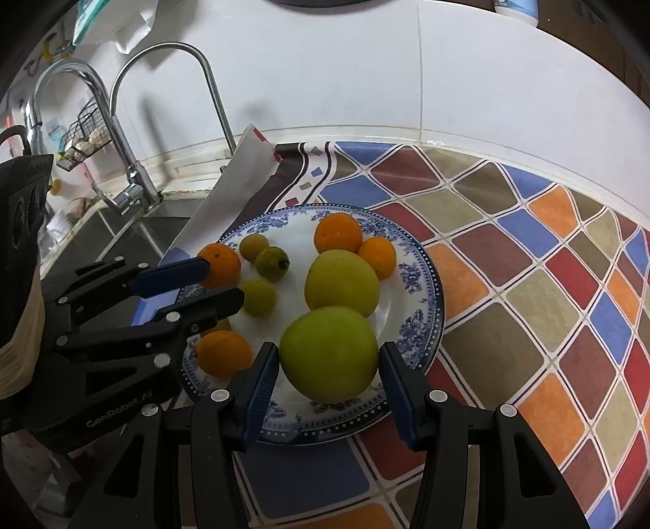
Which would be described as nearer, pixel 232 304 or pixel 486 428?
pixel 486 428

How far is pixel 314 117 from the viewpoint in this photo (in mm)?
299

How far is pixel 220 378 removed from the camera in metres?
0.150

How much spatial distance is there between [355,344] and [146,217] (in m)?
0.504

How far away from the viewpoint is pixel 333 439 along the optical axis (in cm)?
11.8

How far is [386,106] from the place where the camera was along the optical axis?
0.259 m

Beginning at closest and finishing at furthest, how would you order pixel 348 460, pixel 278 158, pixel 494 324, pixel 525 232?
pixel 348 460
pixel 494 324
pixel 525 232
pixel 278 158

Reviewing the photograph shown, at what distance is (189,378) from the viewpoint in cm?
14.9

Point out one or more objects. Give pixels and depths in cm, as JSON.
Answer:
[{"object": "blue-and-white plate", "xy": [423, 294], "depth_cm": 17.4}, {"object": "coloured diamond-pattern mat", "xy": [529, 285], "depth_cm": 17.6}, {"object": "small green fruit", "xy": [257, 296], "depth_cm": 17.3}, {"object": "yellow-green apple", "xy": [342, 280], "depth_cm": 14.8}, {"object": "large green apple", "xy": [329, 352], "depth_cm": 10.5}]

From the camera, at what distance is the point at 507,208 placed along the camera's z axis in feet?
0.806

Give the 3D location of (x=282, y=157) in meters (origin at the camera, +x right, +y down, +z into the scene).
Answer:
(-0.069, -0.182, 0.338)

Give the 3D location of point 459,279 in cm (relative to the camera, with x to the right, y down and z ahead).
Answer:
(11.0, -0.1, 19.1)

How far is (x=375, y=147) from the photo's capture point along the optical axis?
0.282 meters

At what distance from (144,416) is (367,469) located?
0.121 m

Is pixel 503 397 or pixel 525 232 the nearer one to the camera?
pixel 503 397

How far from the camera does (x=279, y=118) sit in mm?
312

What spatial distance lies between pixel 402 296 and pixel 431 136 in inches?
9.15

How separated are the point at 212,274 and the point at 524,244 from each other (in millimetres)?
306
